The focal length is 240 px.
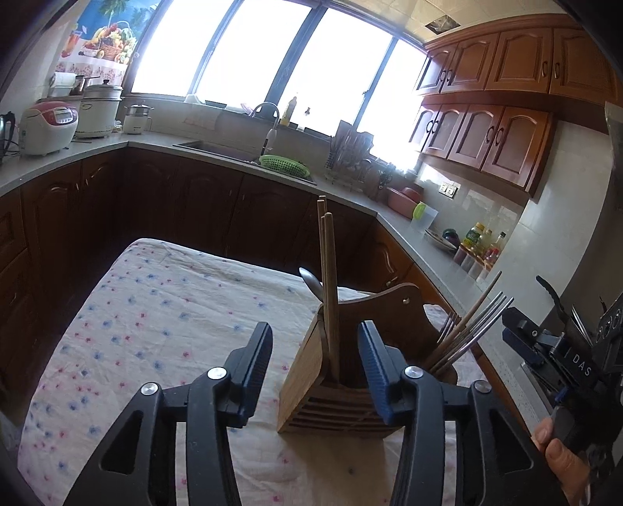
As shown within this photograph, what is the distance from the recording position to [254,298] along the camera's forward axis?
0.39 meters

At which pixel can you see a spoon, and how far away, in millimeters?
(310, 280), 190 millimeters

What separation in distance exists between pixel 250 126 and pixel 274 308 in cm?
143.8

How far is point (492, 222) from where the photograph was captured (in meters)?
1.05

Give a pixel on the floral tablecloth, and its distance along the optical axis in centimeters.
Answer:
(156, 311), 27.5 centimeters

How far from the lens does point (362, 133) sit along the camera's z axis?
4.504 ft

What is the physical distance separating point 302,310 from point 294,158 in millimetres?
1366

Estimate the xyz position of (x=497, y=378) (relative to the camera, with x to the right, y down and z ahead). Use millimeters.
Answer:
(431, 265, 399)

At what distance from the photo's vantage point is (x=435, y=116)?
1253 mm

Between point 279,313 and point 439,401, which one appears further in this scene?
point 279,313

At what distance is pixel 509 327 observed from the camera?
0.497 feet

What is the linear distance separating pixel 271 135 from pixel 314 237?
2.354ft

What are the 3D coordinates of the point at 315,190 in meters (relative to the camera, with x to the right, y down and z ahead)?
(0.002, -0.373, 1.141)

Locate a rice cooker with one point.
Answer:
[47, 127]

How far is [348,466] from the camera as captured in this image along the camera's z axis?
0.20m

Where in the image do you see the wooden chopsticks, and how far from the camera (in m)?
(329,288), 0.147 m

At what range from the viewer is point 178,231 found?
1.14m

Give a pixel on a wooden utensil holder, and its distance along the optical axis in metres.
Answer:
(308, 393), 0.168 metres

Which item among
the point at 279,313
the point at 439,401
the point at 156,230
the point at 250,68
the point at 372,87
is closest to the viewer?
the point at 439,401

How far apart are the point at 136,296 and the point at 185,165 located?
3.127 feet

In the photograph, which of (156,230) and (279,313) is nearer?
(279,313)

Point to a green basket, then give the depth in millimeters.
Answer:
[284, 164], 1154 millimeters

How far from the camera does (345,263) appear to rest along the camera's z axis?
1376mm
